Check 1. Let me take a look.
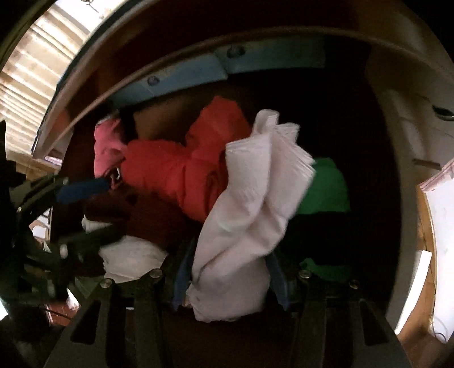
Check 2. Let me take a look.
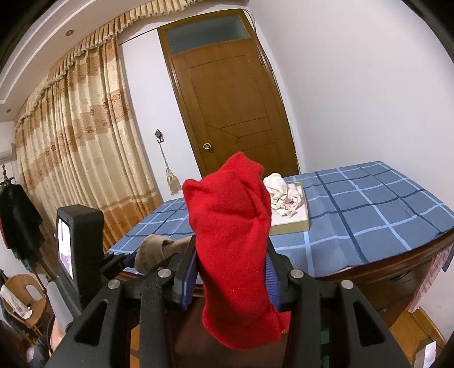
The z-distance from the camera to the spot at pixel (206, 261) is 9.7 cm.
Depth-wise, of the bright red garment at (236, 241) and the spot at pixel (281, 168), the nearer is the bright red garment at (236, 241).
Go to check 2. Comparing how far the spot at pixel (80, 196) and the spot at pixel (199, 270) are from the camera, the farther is the spot at pixel (80, 196).
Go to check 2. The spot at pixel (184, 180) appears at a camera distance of 153.5 cm.
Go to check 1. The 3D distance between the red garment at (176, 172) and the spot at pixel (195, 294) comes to 8.8 cm.
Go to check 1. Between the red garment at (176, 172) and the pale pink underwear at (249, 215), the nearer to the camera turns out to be the pale pink underwear.
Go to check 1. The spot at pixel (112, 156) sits 20.0 cm from the camera.
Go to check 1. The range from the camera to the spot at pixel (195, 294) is 9.0 cm.
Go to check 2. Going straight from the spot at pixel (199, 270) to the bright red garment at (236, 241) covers 3.1 cm.
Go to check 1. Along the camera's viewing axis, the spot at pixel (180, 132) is 20.4 cm out.
